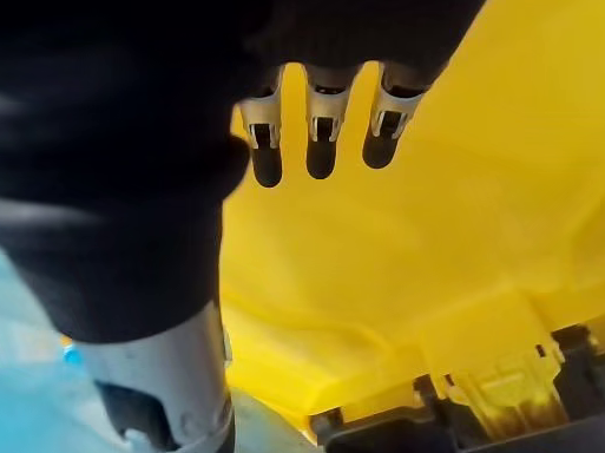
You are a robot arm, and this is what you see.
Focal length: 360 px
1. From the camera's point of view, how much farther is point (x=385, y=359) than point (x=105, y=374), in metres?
0.249 m
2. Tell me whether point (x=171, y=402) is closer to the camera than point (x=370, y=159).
Yes
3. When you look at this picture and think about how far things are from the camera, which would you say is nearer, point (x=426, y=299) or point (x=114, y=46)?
Point (x=114, y=46)
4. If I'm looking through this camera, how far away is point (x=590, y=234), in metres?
0.253 m
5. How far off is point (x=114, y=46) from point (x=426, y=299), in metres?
0.273 m
